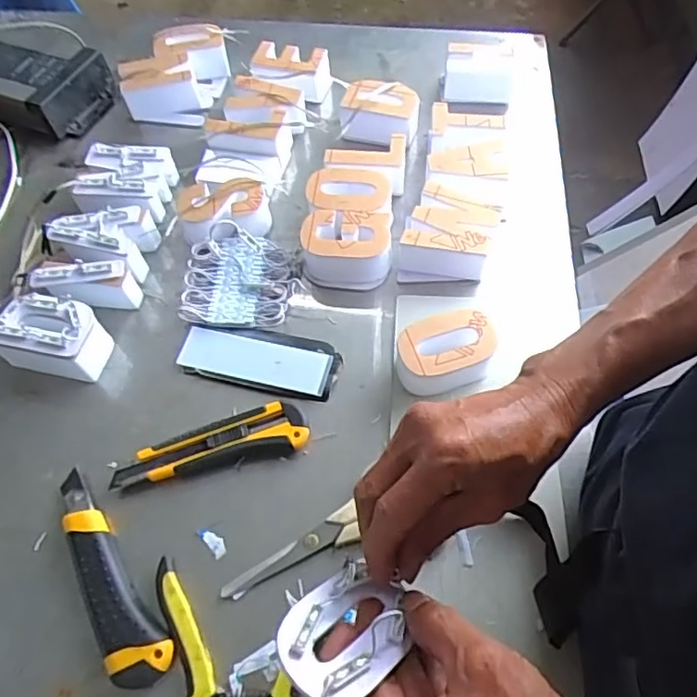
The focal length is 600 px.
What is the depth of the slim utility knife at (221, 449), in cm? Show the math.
Edges: (113, 473), (309, 431)
Real size parallel to the image plane ≈ 16.5 cm
Size in the image = √((309 - 113)² + (473 - 431)²) = 200 px
Depth = focal length · real size / size in the image = 600 · 16.5 / 200 = 49.5 cm
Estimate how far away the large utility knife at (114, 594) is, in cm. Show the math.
Edges: (61, 486), (163, 676)
Real size parallel to the image plane ≈ 15.9 cm
Size in the image = √((163 - 61)² + (676 - 486)²) = 216 px
Depth = focal length · real size / size in the image = 600 · 15.9 / 216 = 44.2 cm
